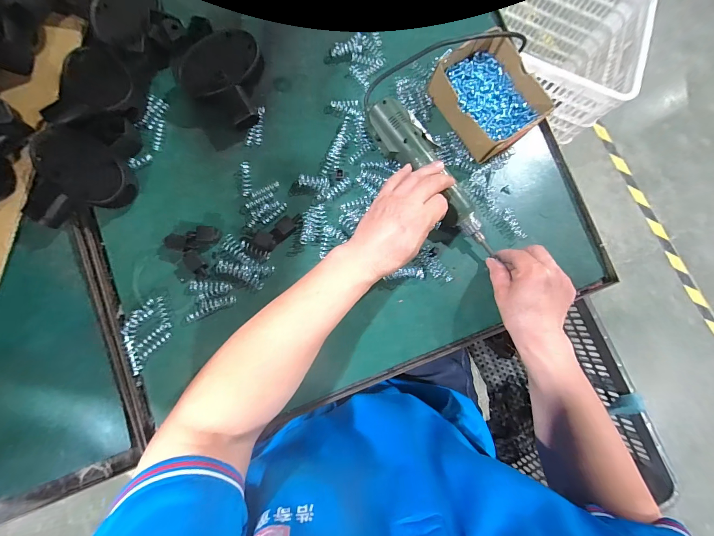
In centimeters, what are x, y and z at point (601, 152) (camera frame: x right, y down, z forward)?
(106.2, -50.0, 134.0)

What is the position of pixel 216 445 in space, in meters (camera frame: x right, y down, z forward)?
(-0.110, 0.139, 0.243)

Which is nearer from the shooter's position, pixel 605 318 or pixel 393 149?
pixel 393 149

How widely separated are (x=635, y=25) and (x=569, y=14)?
22.2 cm

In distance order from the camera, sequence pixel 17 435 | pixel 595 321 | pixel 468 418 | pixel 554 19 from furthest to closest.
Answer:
pixel 554 19 → pixel 595 321 → pixel 468 418 → pixel 17 435

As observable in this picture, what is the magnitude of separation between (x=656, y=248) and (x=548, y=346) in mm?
1482

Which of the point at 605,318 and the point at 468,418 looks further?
the point at 605,318

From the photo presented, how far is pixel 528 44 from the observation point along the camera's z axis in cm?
118.8

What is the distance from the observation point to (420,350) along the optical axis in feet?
1.27

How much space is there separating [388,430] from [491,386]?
3.150 ft

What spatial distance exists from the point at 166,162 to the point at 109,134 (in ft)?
0.20

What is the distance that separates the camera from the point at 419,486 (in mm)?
243

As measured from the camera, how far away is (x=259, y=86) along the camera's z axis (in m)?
0.42

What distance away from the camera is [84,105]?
364 mm

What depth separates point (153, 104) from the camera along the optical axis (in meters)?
0.40

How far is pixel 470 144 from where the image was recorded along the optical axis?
1.397ft

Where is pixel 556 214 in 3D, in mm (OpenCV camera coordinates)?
(287, -76, 444)

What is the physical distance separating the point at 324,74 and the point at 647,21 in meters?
1.07

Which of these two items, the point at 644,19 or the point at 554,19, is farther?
the point at 554,19

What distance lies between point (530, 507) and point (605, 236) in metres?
1.43

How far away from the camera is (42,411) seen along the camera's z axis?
0.34m

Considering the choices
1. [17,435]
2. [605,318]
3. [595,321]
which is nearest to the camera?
[17,435]

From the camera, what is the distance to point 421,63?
445 millimetres
